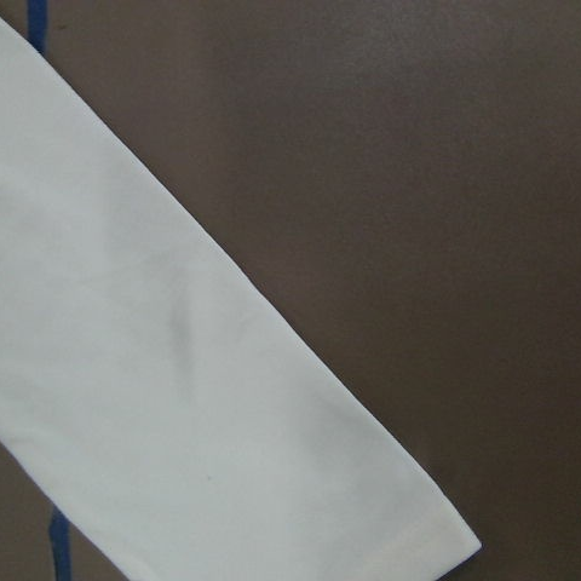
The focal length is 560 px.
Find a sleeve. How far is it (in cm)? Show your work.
Position in the image: (121, 327)
Edges: (1, 441), (215, 241)
Size in pixels = √((215 − 1)² + (441 − 241)²) = 293 px
Real size ≈ 13.1 cm
Depth = focal length × real size ÷ size in pixels = 560 × 13.1 ÷ 293 = 25.0 cm
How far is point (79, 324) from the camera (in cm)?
24.1
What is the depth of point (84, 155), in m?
0.242
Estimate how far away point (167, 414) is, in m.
0.231
